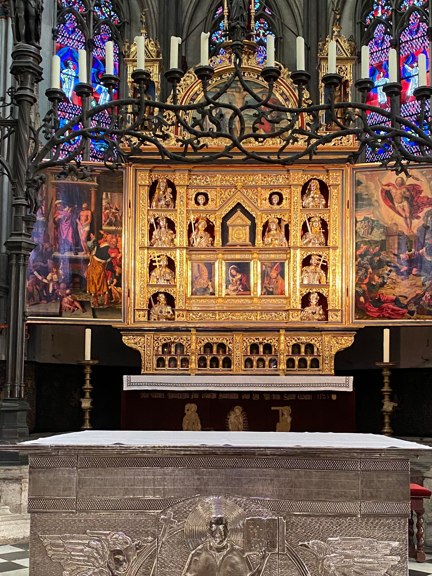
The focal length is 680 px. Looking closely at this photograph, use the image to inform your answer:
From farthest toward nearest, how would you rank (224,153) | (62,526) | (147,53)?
1. (147,53)
2. (224,153)
3. (62,526)

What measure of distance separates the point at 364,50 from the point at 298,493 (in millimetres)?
4485

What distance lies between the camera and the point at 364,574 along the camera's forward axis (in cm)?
215

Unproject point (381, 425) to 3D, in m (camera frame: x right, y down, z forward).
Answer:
(3.35, 2.79, 13.63)

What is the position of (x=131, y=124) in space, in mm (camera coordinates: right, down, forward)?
(-770, -1484, 6466)

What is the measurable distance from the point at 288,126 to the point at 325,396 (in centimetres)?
551

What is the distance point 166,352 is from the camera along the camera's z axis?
10983 millimetres

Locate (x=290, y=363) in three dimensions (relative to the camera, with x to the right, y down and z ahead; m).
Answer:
(1.19, 1.21, 10.83)

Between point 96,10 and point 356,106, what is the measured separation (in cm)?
1302

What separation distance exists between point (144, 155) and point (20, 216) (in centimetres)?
517

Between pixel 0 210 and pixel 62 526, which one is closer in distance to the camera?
pixel 62 526

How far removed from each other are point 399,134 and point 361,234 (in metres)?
5.56

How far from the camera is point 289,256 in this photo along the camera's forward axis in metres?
11.3

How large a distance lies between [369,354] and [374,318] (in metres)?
2.73

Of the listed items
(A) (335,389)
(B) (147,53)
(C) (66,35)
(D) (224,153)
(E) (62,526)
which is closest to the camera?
(E) (62,526)

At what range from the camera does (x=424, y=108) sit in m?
6.13

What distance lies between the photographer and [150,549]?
2.19 metres

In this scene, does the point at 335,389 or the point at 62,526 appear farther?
the point at 335,389

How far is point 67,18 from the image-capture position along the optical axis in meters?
16.4

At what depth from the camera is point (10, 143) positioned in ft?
28.6

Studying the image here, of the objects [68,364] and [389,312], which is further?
[68,364]

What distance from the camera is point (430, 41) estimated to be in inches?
607

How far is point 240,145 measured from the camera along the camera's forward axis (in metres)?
5.94
